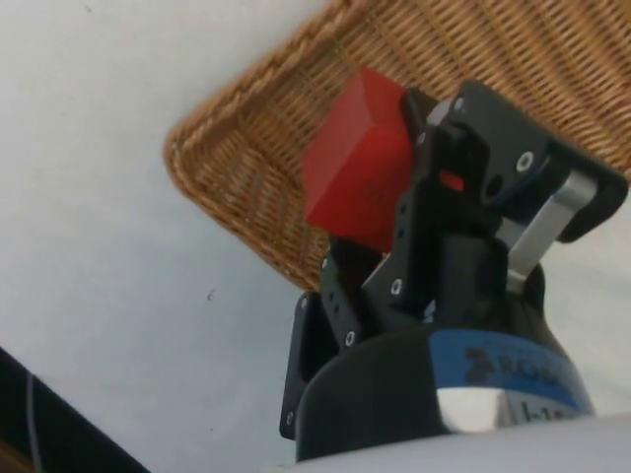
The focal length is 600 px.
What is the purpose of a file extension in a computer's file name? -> A file extension indicates the format of a file, which helps the operating system select a suitable program to open it.
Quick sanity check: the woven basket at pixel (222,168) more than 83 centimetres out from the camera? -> Nope.
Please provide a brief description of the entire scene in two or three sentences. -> A black robotic gripper with a blue band holds a red block between its fingers. Behind the block is a brown woven basket resting on a pale, whitish surface. A dark area is visible in the lower left corner.
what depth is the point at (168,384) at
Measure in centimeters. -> Maybe 61.0 centimetres.
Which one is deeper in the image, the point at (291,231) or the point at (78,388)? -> The point at (78,388) is farther.
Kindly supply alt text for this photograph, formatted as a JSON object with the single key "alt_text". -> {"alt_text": "A black robotic gripper grasping a red block above a brown wicker basket on a pale surface."}
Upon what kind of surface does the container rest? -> On a pale, whitish surface.
